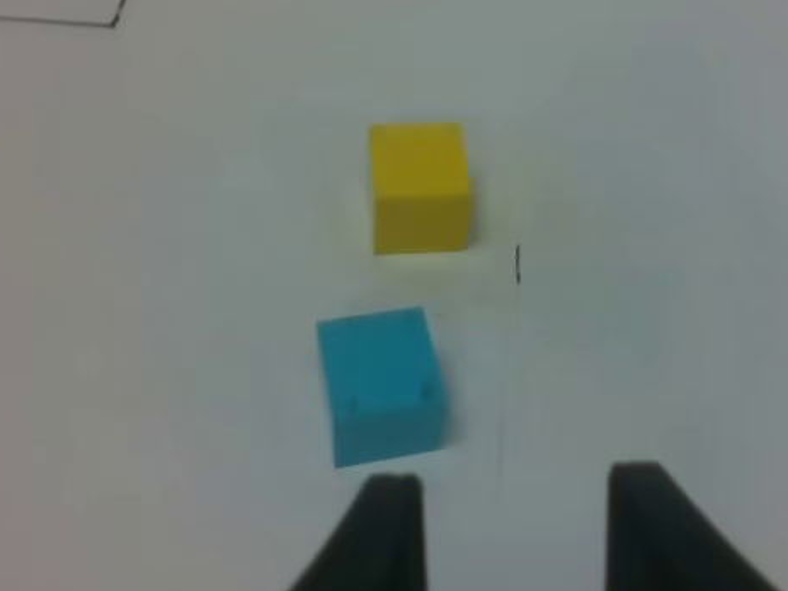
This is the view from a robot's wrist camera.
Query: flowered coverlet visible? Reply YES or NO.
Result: NO
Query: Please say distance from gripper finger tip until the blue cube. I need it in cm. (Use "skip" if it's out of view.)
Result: 24.7
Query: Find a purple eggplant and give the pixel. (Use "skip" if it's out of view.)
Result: skip
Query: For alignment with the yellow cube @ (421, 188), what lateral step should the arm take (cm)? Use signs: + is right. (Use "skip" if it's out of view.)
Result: -1.4
